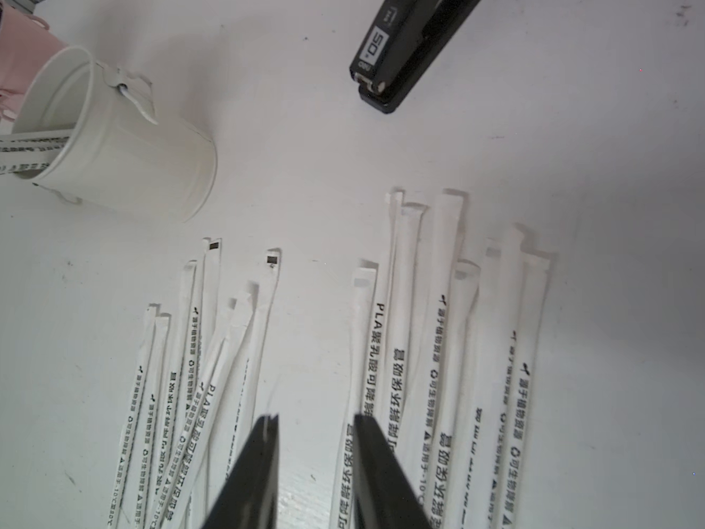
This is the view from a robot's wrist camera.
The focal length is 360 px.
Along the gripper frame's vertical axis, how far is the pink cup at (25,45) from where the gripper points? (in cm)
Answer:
up 8.3 centimeters
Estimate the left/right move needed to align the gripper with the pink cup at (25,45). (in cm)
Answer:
left 27.5 centimeters
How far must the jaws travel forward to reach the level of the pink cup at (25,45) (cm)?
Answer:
31.7 centimeters
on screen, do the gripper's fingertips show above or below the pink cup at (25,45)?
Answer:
below
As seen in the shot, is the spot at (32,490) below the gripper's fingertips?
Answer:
yes
